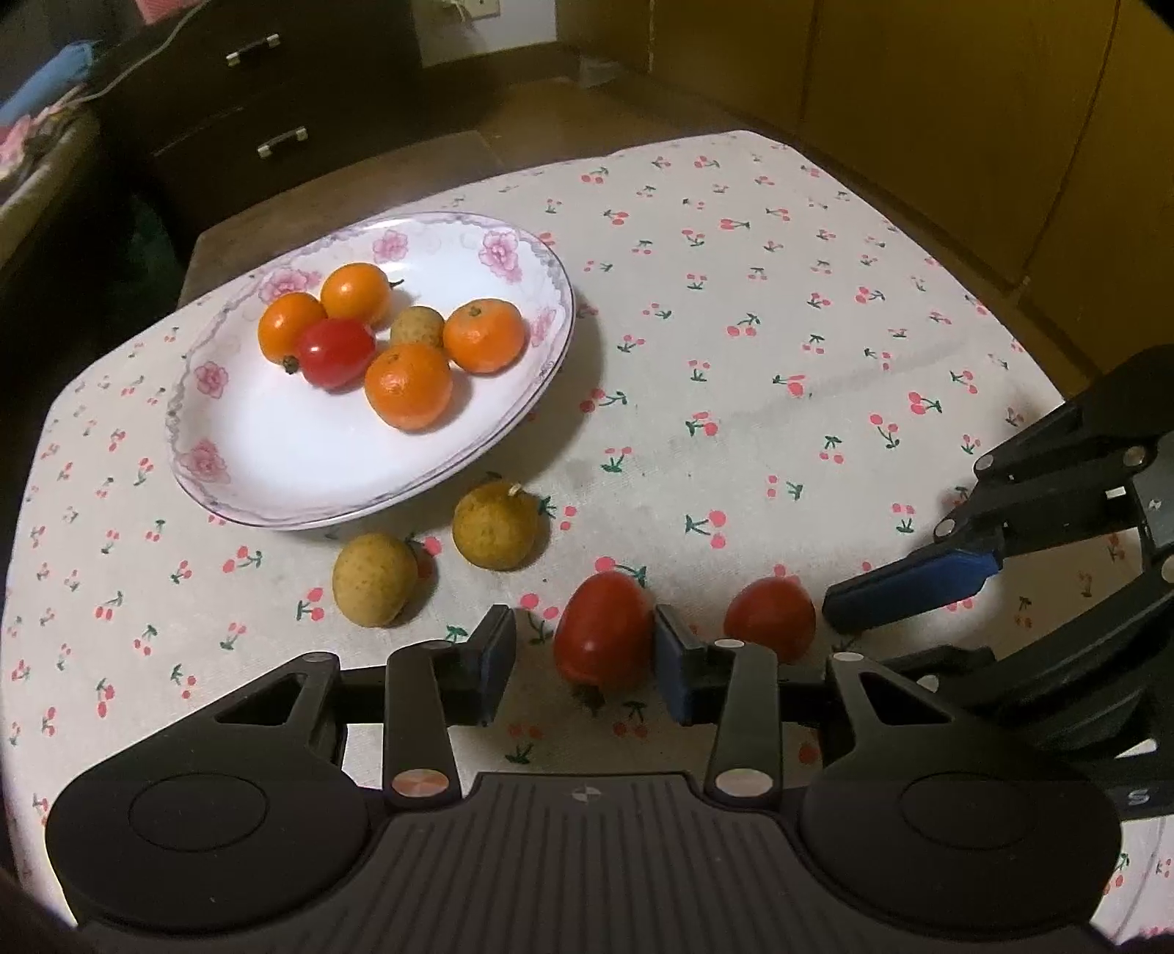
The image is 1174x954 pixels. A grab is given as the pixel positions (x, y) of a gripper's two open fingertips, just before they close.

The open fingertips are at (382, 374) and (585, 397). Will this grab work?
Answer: Yes

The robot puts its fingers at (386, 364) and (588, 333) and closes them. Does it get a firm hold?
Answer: Yes

